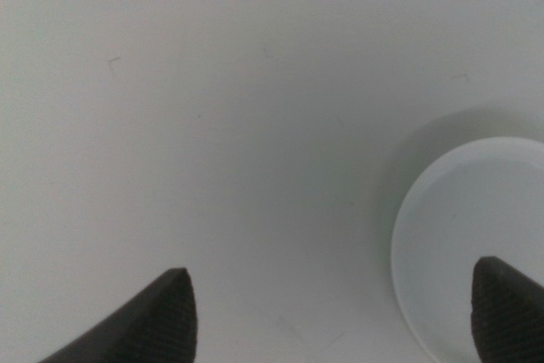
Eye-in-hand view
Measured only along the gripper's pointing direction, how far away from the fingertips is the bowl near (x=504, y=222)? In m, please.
0.232 metres.
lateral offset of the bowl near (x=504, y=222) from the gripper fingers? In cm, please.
Right by 14.3 centimetres.
